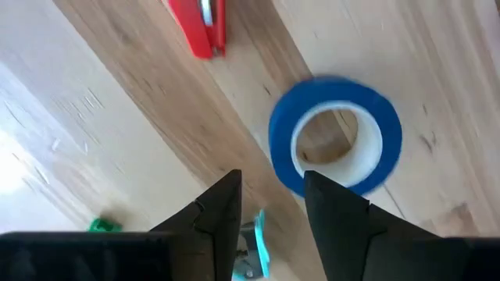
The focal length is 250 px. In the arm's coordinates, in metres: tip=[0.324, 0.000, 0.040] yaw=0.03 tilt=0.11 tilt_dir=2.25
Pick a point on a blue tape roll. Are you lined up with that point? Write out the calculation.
Blue tape roll: at (336, 134)
Going straight down, the gripper lands at: (275, 173)
Error right in the picture ≈ 0.034 m
Error up in the picture ≈ 0.015 m
Picture right, in the arm's axes = (cos(yaw), sin(yaw)) = (cos(0.03), sin(0.03)) = (1.000, 0.030)
Picture up, in the arm's axes = (-sin(yaw), cos(yaw)) = (-0.030, 1.000)
Move = error right * picture right + error up * picture up = 0.034 * (1.000, 0.030) + 0.015 * (-0.030, 1.000) = (0.034, 0.016) m
Target = tip + move = (0.324, 0.000) + (0.034, 0.016) = (0.358, 0.016) m
Distance to move = sqrt(0.034^2 + 0.016^2) = 0.038 m
Lined up (within 0.02 m)? 0.038 >= 0.02, so no
